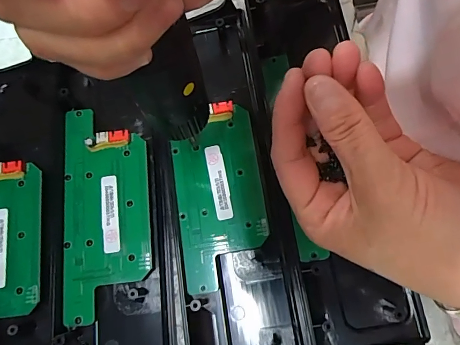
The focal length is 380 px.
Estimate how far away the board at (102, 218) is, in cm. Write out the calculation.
Edges: (89, 109), (89, 325)
True size ≈ 13.8 cm
Size in pixels = 325 − 109 = 216 px
Depth = focal length × true size / size in pixels = 380 × 13.8 / 216 = 24.3 cm
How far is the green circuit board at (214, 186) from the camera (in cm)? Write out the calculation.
Edges: (230, 101), (190, 294)
True size ≈ 12.7 cm
Size in pixels = √((230 − 190)² + (294 − 101)²) = 197 px
Depth = focal length × true size / size in pixels = 380 × 12.7 / 197 = 24.5 cm
